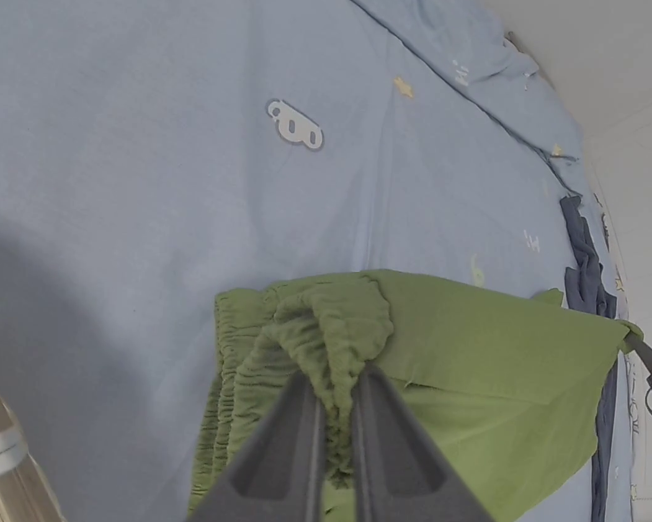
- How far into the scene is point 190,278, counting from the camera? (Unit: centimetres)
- Looks like 16.4 centimetres.
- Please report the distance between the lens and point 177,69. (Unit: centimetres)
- Close to 18.1 centimetres.
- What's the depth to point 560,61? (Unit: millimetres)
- Close to 1186 millimetres.
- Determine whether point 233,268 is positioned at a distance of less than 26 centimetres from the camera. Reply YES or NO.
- YES
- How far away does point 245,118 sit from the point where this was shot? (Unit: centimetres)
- 20.5 centimetres.
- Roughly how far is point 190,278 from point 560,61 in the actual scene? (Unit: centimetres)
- I'd say 190.4 centimetres.
